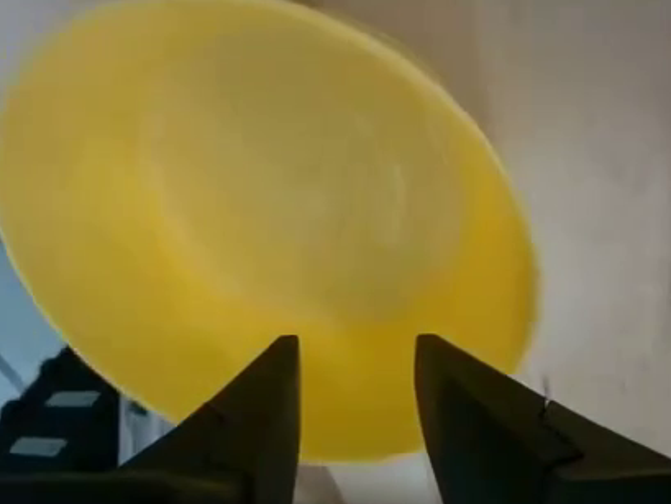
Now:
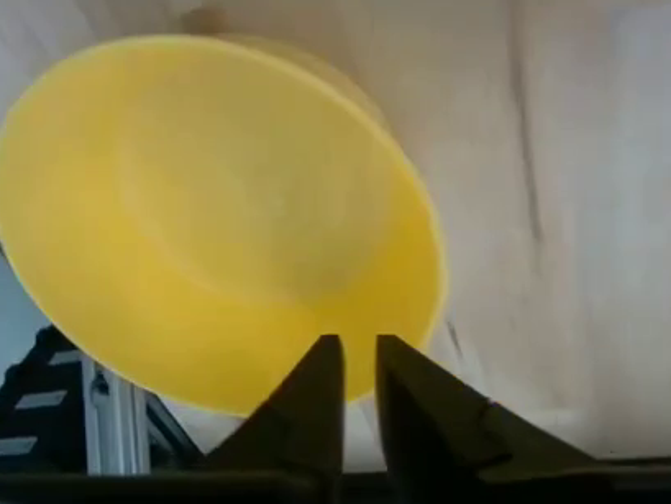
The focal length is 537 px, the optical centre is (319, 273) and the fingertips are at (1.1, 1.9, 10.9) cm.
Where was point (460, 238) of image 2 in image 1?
[574, 290]
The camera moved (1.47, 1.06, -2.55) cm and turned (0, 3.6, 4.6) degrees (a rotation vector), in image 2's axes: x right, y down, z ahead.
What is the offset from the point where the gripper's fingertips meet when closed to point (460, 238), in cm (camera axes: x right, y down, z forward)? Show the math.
Same point in image 1: (574, 290)
Lens distortion: small
Corrected for the turn = (574, 290) rotated by (0, -3.6, -4.6) degrees = (534, 271)
Disparity in x = 534 - 460 = 74 px
Pixels from centre = 534 - 319 = 215 px
Depth = (focal length * move right - pixels from centre * move ahead) / disparity = (537 * 1.47 - 215 * (-2.55)) / 74 = (789.39 - (-548.25)) / 74 = 1337.64 / 74 = 18.1 cm
Right of the camera = (x - centre x) * depth / focal length = (460 - 319) * 18.1 / 537 = 4.8 cm
Down from the camera = (y - centre y) * depth / focal length = (238 - 273) * 18.1 / 537 = -1.2 cm
From the fingertips = (right, down, depth) - fingertips = (4.8, -1.2, 18.1) - (1.1, 1.9, 10.9) = (3.7, -3.1, 7.2) cm
Is that point where the fingertips would close? no
